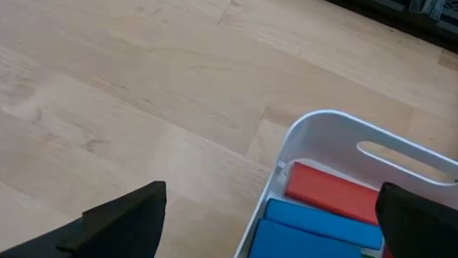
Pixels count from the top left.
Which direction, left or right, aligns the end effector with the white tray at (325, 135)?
right

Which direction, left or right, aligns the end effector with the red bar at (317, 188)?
right

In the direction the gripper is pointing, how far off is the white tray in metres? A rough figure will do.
0.07 m

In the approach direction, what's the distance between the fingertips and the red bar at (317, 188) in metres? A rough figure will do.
0.09 m

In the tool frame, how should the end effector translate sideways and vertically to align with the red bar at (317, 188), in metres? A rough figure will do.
0.04 m to the right / 0.05 m down

